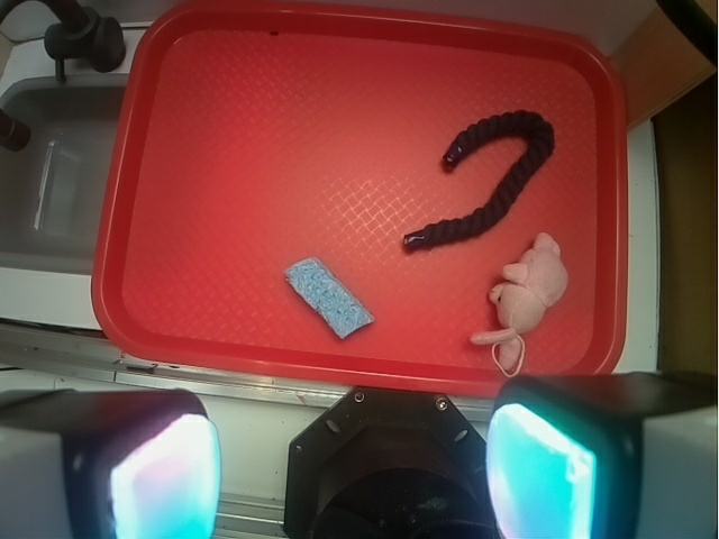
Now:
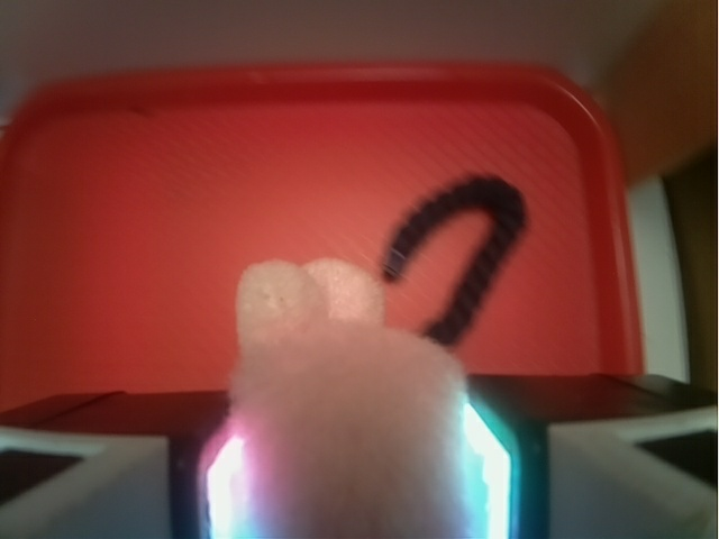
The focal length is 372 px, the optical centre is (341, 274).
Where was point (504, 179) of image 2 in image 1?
[541, 113]
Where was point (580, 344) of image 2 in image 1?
[582, 234]
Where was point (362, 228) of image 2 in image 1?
[436, 136]
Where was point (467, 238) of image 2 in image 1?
[510, 152]
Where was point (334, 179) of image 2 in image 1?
[418, 99]
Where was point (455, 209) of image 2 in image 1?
[505, 128]
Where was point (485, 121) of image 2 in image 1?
[531, 71]
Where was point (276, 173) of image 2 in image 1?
[376, 91]
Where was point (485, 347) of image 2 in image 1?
[516, 228]
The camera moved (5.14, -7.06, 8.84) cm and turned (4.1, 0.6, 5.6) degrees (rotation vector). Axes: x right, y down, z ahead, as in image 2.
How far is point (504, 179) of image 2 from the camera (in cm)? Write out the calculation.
Match in image 1: (541, 113)
Lens distortion: too large to triangulate
Depth ~ 22.3 cm
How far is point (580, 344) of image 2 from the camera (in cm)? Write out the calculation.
Match in image 1: (582, 234)
Lens distortion: too large to triangulate
Depth ~ 20.8 cm
